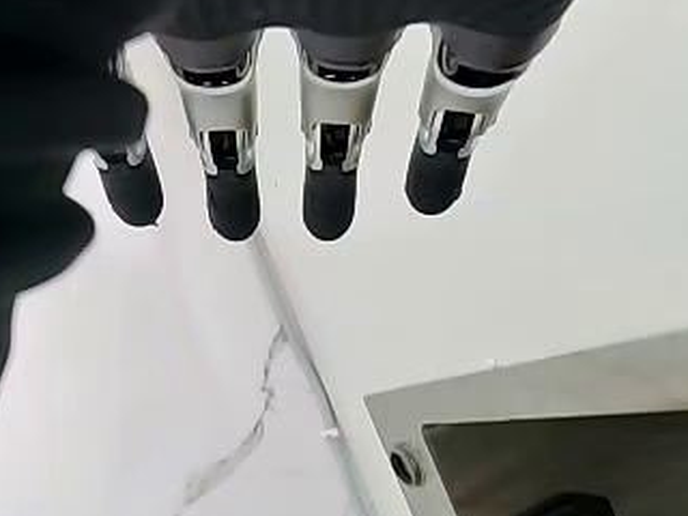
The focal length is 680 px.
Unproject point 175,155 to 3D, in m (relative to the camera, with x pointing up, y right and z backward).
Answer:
(0.077, -0.128, -0.513)

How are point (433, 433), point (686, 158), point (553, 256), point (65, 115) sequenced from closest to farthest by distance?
1. point (65, 115)
2. point (686, 158)
3. point (553, 256)
4. point (433, 433)

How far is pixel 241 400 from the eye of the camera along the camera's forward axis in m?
0.49

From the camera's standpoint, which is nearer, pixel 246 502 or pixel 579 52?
pixel 579 52

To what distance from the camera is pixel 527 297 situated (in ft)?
1.01

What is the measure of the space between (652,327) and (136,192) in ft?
0.60

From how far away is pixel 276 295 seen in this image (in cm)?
51.2

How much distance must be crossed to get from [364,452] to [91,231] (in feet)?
1.52

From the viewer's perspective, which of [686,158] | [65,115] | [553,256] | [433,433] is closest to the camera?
[65,115]

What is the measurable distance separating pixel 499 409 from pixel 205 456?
0.22 metres

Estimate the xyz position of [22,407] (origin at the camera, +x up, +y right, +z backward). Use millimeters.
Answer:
(-103, -222, -441)

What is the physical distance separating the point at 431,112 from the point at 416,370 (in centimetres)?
30.5

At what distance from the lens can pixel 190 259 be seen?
49.8 cm

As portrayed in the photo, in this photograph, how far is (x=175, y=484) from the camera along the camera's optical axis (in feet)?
1.51

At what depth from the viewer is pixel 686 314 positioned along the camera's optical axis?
0.23 m

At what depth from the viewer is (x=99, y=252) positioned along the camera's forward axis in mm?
480

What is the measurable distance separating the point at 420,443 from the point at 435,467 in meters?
0.03

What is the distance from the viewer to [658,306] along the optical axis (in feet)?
0.79

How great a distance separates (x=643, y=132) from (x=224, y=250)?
339 millimetres

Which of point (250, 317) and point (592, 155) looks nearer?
point (592, 155)

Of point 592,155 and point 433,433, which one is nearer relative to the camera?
point 592,155

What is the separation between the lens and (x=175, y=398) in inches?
18.62

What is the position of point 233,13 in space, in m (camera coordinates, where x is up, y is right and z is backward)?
(0.030, -0.014, -0.086)
